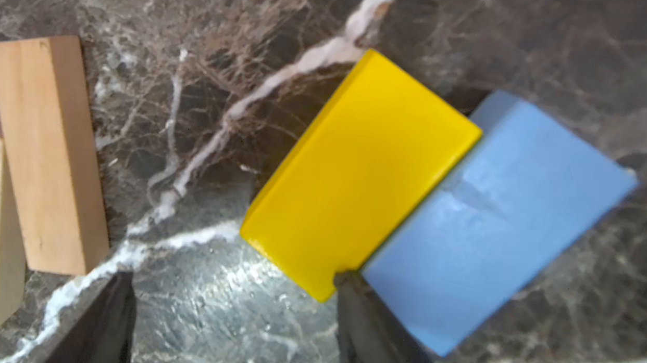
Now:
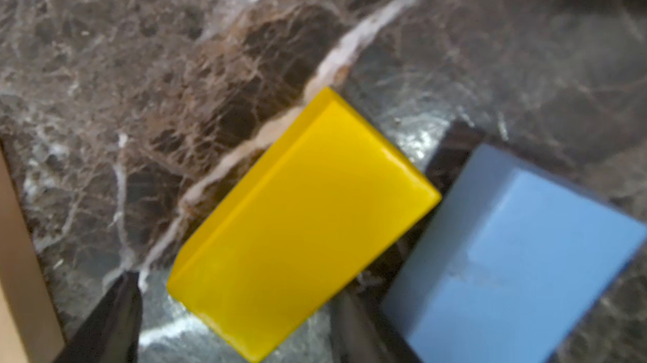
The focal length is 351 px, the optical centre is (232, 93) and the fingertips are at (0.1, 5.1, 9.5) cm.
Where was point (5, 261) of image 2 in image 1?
[74, 145]
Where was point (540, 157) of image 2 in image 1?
[564, 104]
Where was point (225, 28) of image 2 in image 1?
out of view
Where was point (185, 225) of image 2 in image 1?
[227, 138]
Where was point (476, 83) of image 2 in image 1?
[507, 28]
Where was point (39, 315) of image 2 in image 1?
[91, 205]
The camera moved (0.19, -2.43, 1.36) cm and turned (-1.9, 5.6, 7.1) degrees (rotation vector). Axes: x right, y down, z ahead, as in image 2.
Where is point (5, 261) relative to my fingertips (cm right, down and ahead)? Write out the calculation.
Same point in image 1: (74, 145)
Lens distortion: small
Corrected for the turn = (74, 145) rotated by (1.9, -5.6, -7.1) degrees = (39, 158)
Parallax in y = 158 − 261 = -103 px
Pixels from centre = 158 − 93 = 65 px
Depth = (focal length × move down − pixels from centre × move ahead) / parallax = (351 × (-2.43) − 65 × 1.36) / (-103) = (-852.93 − 88.4) / (-103) = -941.33 / (-103) = 9.1 cm
Right of the camera ≈ -5.9 cm
Down from the camera ≈ 4.1 cm
Offset = (right, down, depth) − fingertips = (-5.9, 4.1, 9.1) − (0.1, 5.1, 9.5) = (-6.0, -1.0, -0.4) cm
Is that point where the fingertips would close? no
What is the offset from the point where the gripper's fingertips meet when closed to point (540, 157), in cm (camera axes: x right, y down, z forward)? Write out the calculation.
Same point in image 1: (564, 104)
Lens distortion: small
Corrected for the turn = (564, 104) rotated by (1.9, -5.6, -7.1) degrees = (503, 56)
Parallax in y = 56 − 157 = -101 px
Pixels from centre = 56 − 93 = -37 px
Depth = (focal length × move down − pixels from centre × move ahead) / parallax = (351 × (-2.43) − (-37) × 1.36) / (-101) = (-852.93 − (-50.32)) / (-101) = -802.61 / (-101) = 7.9 cm
Right of the camera ≈ 7.0 cm
Down from the camera ≈ 1.3 cm
Offset = (right, down, depth) − fingertips = (7.0, 1.3, 7.9) − (0.1, 5.1, 9.5) = (6.9, -3.8, -1.6) cm
Is that point where the fingertips would close? no
